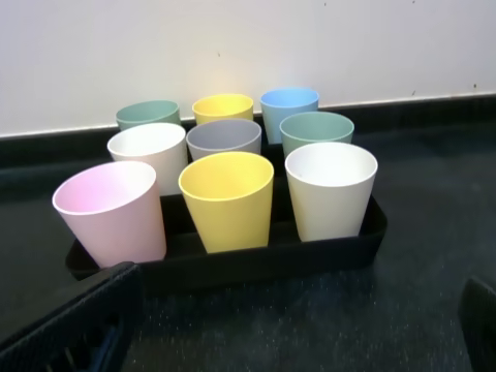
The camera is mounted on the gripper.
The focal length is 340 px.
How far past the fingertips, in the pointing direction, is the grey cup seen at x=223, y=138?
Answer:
About 278 mm.
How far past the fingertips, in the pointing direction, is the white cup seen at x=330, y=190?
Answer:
About 151 mm.
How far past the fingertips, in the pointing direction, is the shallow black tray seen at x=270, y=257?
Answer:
About 139 mm.
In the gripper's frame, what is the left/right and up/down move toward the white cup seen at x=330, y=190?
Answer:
Right: 24 mm, then down: 38 mm.
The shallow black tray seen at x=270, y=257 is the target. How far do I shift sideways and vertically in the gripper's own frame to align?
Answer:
Left: 20 mm, then down: 93 mm.
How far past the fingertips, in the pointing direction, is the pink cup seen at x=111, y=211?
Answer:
About 121 mm.
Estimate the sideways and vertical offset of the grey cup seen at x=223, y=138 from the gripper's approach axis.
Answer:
Left: 85 mm, then down: 44 mm.
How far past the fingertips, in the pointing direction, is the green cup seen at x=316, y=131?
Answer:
About 293 mm.
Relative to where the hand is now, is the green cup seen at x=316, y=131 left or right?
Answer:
Right.
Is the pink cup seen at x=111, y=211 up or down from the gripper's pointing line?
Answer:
Down.
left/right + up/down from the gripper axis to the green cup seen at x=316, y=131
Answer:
Right: 17 mm, then down: 38 mm.
